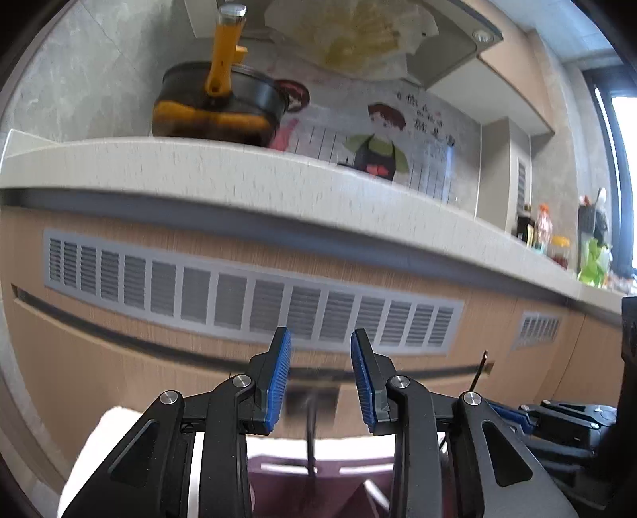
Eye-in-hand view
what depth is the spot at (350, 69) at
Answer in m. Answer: About 0.673 m.
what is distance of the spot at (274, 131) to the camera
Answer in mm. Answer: Around 464 mm.
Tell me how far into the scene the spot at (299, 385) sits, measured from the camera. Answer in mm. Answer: It's roughly 268 mm from the lens.
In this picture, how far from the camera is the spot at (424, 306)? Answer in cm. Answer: Approximately 28.0 cm.
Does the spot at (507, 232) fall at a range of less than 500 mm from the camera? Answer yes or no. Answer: No
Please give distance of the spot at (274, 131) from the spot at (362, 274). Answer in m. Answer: It comes to 0.394 m.
